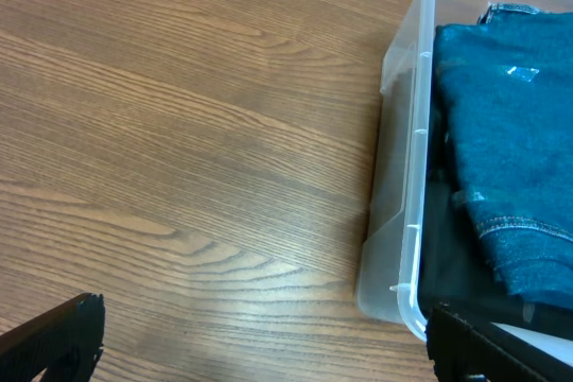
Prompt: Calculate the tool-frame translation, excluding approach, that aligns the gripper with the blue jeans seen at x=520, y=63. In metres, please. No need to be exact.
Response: right 0.25 m, then up 0.04 m

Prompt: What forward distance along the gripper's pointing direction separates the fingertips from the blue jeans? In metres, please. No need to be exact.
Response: 0.30 m

